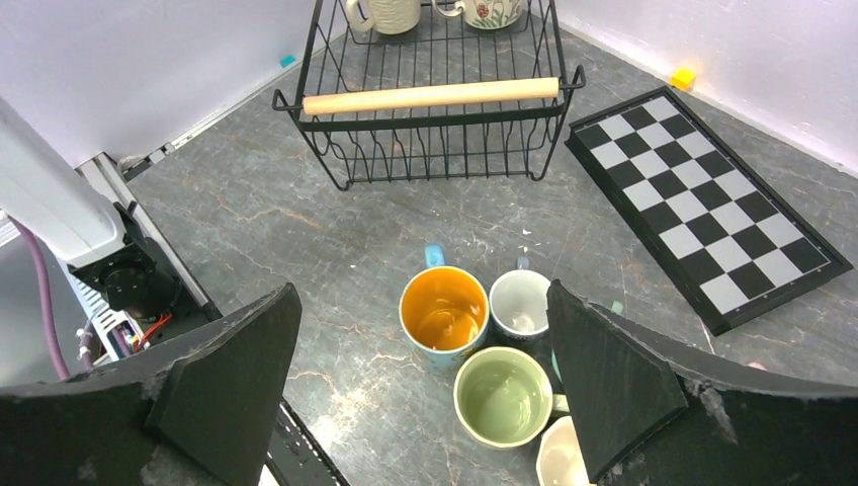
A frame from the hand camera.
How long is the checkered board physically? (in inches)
12.3

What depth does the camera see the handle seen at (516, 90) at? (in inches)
16.2

